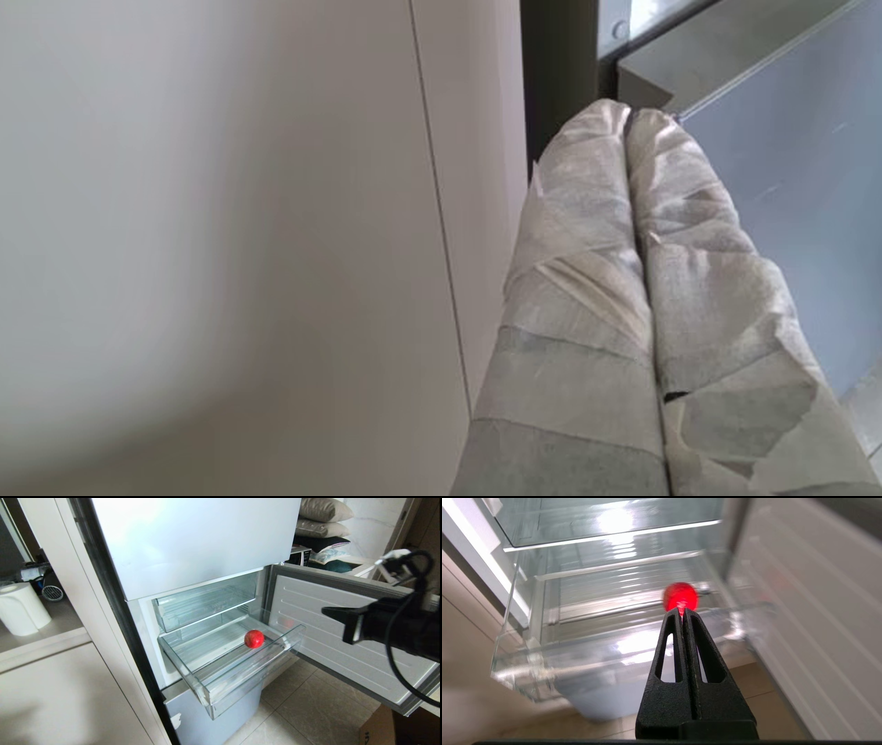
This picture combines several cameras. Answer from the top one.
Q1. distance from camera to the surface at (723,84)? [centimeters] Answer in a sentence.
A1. The camera is separated from the surface at (723,84) by 49.9 centimeters.

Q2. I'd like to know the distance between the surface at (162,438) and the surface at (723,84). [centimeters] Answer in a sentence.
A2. Between the surface at (162,438) and the surface at (723,84), the distance is 36.1 centimeters.

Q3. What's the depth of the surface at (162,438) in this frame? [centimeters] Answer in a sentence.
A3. The distance from the camera to the surface at (162,438) is 51.4 centimeters.

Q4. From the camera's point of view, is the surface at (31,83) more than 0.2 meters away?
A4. yep

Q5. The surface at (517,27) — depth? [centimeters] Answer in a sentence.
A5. The z-distance from the camera to the surface at (517,27) is 49.7 centimeters.

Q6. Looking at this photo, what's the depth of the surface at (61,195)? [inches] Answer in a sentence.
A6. Relative to the camera, the surface at (61,195) sits at a depth of 15.1 inches.

